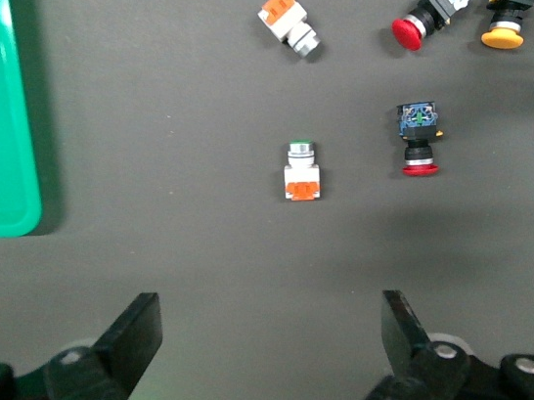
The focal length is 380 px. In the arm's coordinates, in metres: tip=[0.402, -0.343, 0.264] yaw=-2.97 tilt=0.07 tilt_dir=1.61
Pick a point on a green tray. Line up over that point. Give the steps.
Green tray: pixel (10, 188)
Going straight down, the gripper lands at: (288, 194)
Offset right in the picture ~ -0.320 m
Offset up in the picture ~ 0.010 m
Picture right, in the arm's axes = (cos(yaw), sin(yaw)) = (cos(-2.97), sin(-2.97)) = (-0.985, -0.171)
Picture up, in the arm's axes = (-sin(yaw), cos(yaw)) = (0.171, -0.985)
Move = offset right * picture right + offset up * picture up = -0.320 * (-0.985, -0.171) + 0.010 * (0.171, -0.985) = (0.317, 0.045) m
Target = tip + move = (0.402, -0.343) + (0.317, 0.045) = (0.719, -0.298) m
Length of the move = sqrt(0.317**2 + 0.045**2) = 0.320 m
Lined up to begin with (within 0.02 m)? 0.320 >= 0.02, so no
